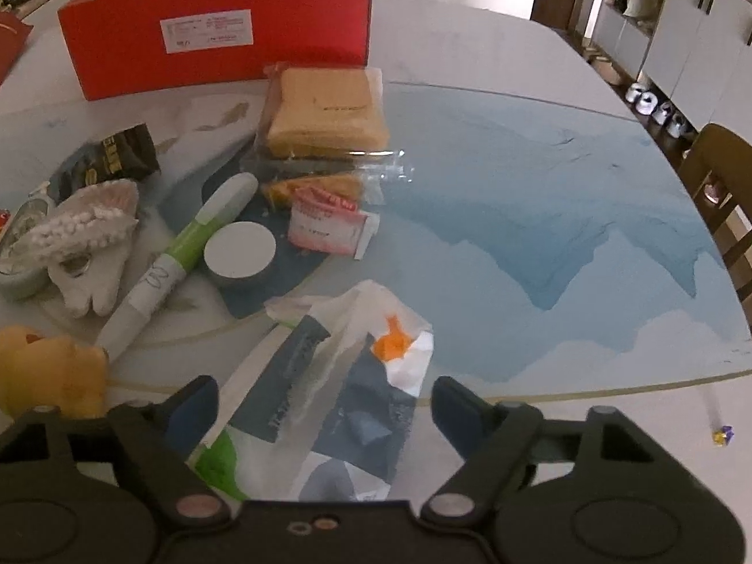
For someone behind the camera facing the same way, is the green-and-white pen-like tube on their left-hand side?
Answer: yes
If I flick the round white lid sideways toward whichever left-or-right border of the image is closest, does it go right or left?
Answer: left
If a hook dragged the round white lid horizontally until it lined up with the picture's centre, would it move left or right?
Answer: right
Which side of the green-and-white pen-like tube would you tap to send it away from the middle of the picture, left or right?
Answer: right
